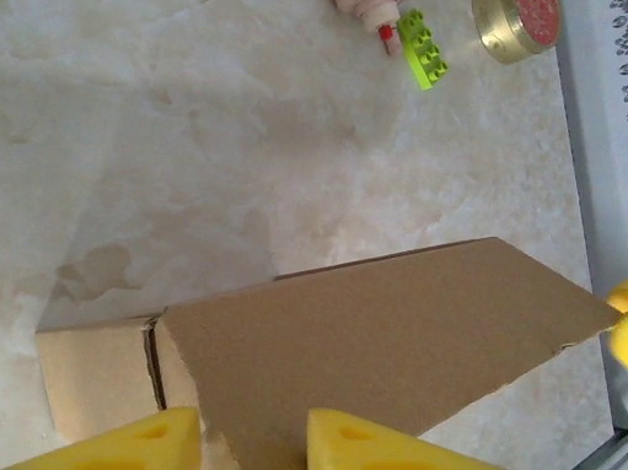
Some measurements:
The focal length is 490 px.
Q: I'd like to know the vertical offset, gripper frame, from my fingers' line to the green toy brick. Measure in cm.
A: 5.0 up
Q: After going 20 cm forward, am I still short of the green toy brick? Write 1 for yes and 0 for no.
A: 1
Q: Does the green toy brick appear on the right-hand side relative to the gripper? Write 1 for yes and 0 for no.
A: 1
